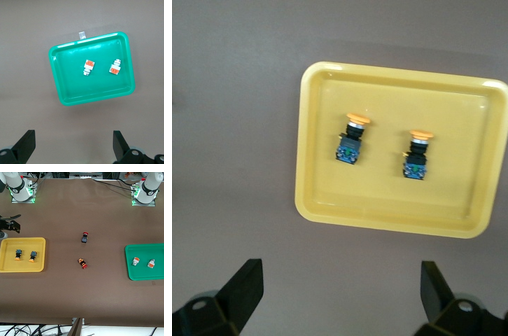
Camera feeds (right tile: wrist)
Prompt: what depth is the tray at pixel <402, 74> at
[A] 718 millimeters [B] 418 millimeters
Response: B

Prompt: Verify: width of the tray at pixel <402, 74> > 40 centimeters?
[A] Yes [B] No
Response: B

